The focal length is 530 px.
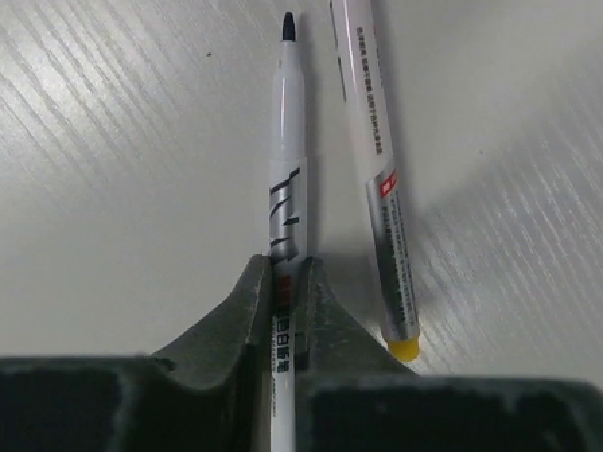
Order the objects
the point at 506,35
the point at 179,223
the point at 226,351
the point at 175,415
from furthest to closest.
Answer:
1. the point at 179,223
2. the point at 506,35
3. the point at 226,351
4. the point at 175,415

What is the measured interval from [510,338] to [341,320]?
0.08 m

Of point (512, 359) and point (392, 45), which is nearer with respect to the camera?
point (392, 45)

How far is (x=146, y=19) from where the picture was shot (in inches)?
5.24

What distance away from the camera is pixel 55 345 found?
16.7 centimetres

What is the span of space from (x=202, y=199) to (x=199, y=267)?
20mm

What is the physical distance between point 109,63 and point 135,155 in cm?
2.5

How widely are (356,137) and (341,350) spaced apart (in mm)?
64

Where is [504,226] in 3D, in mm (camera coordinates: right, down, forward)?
(54, 0, 140)

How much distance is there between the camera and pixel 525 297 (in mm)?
145

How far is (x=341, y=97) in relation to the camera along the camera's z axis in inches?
5.23

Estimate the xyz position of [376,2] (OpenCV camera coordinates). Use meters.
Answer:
(0.018, -0.055, 0.125)

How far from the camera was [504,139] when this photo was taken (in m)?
0.13

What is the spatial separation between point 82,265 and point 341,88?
0.300 ft

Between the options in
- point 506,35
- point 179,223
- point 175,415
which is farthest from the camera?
point 179,223

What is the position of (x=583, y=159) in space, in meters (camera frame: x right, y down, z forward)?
(0.072, -0.017, 0.132)

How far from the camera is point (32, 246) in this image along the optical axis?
0.515ft

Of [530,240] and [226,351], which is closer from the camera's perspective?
[226,351]

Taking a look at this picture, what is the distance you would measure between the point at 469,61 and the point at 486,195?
0.115 ft

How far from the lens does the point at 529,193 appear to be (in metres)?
0.14

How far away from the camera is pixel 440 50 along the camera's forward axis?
5.02 inches

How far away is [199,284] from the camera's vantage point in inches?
6.09

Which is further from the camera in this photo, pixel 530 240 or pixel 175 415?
pixel 530 240
